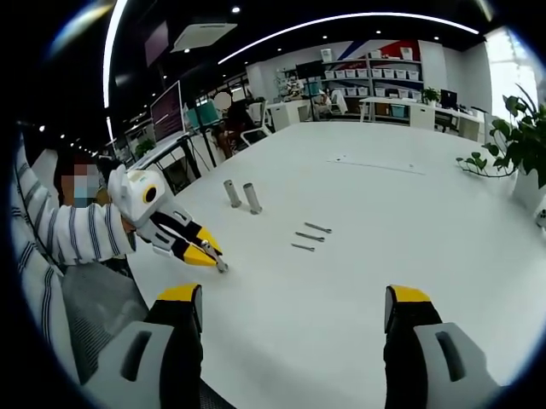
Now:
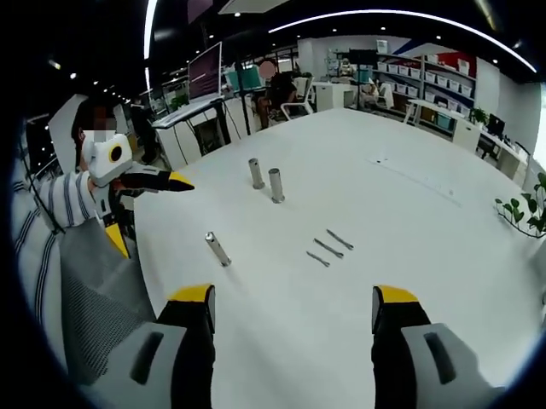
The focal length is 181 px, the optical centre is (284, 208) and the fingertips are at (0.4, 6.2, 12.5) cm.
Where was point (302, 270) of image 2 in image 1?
[289, 260]
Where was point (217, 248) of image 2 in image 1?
[214, 255]
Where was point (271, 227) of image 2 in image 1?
[255, 233]
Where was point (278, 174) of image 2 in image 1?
[252, 187]
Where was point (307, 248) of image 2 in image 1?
[291, 241]
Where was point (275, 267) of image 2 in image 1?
[267, 263]
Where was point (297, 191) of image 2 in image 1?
[271, 202]
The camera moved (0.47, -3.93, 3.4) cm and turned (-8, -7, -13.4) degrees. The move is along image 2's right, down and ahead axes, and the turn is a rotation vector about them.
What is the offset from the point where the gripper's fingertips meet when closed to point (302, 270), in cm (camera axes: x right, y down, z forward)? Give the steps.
In image 1: (289, 260)
Lens distortion: small
Corrected for the turn = (289, 260) rotated by (8, 7, 13.4) degrees = (302, 236)
Shift in y = 236 - 270 = -34 px
Pixels from centre = 236 - 208 = 28 px
Depth = (focal length · move down - pixels from centre · move ahead) / shift = (181 · (-3.93) - 28 · 3.4) / (-34) = (-711.33 - 95.2) / (-34) = -806.53 / (-34) = 23.7 cm
Right of the camera ≈ 2.5 cm
Down from the camera ≈ 8.4 cm
Offset = (right, down, depth) - fingertips = (2.5, 8.4, 23.7) - (0.4, 6.2, 12.5) = (2.1, 2.2, 11.2) cm
Between the fingers? no
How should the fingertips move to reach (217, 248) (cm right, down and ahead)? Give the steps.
In image 1: (214, 255)
Lens distortion: small
Corrected for the turn = (214, 255) rotated by (8, 7, 13.4) degrees = (234, 214)
Shift in y = 214 - 248 = -34 px
Pixels from centre = 214 - 208 = 6 px
Depth = (focal length · move down - pixels from centre · move ahead) / shift = (181 · (-3.93) - 6 · 3.4) / (-34) = (-711.33 - 20.4) / (-34) = -731.73 / (-34) = 21.5 cm
Right of the camera ≈ -8.4 cm
Down from the camera ≈ 5.1 cm
Offset = (right, down, depth) - fingertips = (-8.4, 5.1, 21.5) - (0.4, 6.2, 12.5) = (-8.8, -1.1, 9.0) cm
Between the fingers? no
